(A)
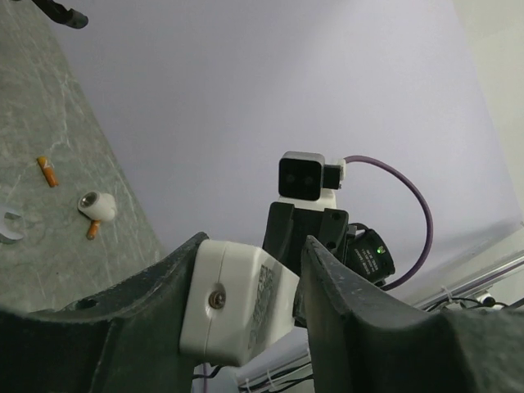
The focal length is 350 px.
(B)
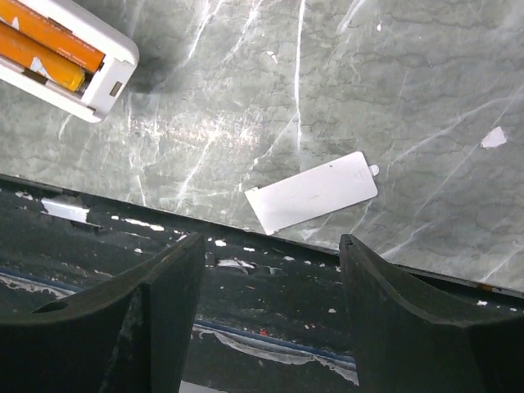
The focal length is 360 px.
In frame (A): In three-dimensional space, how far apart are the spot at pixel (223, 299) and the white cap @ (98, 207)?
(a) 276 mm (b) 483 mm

b

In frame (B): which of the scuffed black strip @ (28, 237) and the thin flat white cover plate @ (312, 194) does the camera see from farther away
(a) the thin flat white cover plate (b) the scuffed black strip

b

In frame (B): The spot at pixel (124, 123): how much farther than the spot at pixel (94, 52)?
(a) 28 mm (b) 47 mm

b

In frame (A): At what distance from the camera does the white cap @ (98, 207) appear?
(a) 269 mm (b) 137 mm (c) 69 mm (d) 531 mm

d

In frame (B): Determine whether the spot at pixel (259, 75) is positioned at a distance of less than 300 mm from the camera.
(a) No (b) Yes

b

